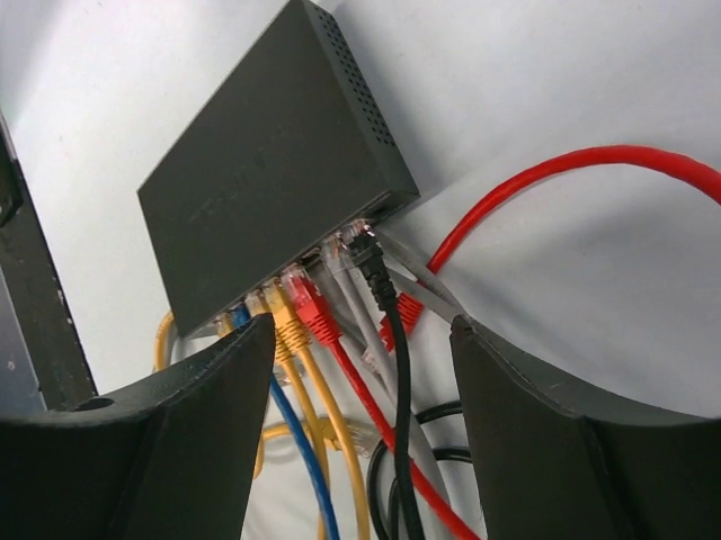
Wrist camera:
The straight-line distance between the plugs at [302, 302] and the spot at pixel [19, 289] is 43.9 centimeters.
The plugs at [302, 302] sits 20.8 centimeters from the camera.
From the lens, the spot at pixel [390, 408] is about 21.2 centimeters away.
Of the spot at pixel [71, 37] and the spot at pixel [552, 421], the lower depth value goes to the spot at pixel [552, 421].
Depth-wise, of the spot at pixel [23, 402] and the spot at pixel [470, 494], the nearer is the spot at pixel [470, 494].
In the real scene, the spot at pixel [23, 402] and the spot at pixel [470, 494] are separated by 56.2 centimeters, point to point.
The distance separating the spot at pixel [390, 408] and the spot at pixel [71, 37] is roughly 38.1 centimeters.
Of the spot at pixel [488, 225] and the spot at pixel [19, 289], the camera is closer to the spot at pixel [488, 225].
